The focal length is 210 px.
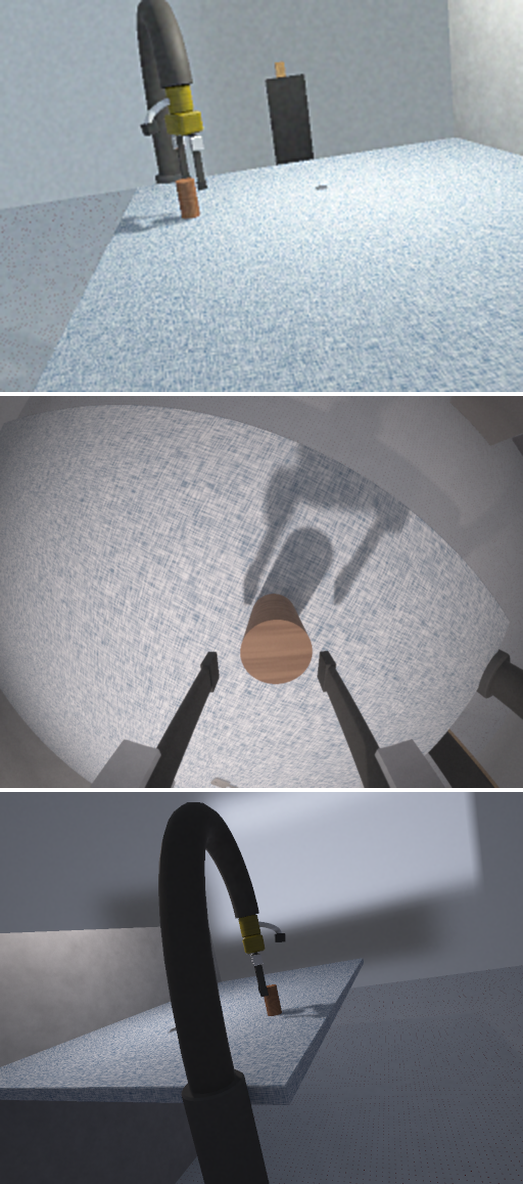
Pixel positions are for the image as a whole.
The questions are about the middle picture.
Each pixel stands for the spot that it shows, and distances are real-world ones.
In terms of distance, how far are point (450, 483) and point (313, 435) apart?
38.85 inches

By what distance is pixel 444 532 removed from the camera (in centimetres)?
93.2

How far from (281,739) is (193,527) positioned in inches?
10.20

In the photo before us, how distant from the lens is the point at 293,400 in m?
0.845

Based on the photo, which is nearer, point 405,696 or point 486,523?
point 405,696

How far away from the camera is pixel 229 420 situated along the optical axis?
160 mm

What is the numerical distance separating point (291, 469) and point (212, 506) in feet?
0.259

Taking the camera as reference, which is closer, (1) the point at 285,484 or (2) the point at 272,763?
(1) the point at 285,484

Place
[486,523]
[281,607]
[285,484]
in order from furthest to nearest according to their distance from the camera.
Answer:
[486,523], [285,484], [281,607]

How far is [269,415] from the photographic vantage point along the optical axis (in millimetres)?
871

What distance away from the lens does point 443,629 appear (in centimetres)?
18.8

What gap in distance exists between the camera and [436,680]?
0.199 meters

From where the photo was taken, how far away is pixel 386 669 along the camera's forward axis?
7.77 inches

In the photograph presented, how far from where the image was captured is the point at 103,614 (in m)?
0.198

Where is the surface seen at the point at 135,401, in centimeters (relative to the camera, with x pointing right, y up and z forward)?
(-87.1, 131.6, 84.3)

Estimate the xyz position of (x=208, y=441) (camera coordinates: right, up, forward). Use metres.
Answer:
(-0.052, 0.146, 0.165)

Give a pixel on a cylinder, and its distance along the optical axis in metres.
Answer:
[276, 642], 0.112 metres

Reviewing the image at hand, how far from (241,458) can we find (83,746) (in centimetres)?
61.3

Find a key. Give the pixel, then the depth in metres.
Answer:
(221, 783), 0.238 metres
